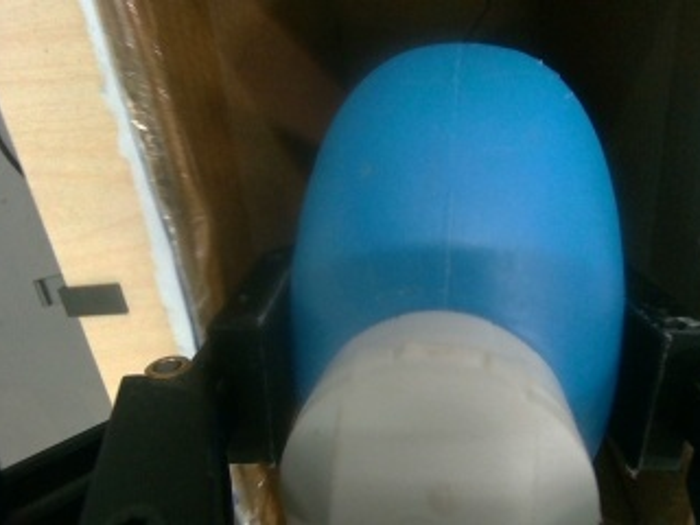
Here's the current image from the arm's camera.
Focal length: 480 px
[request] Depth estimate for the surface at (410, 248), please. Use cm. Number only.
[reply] 6.9
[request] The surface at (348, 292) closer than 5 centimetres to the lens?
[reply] No
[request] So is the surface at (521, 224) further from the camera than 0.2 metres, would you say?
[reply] No
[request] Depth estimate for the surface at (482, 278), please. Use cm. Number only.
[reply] 6.7
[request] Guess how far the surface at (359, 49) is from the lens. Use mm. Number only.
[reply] 230
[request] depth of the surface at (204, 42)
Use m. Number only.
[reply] 0.099
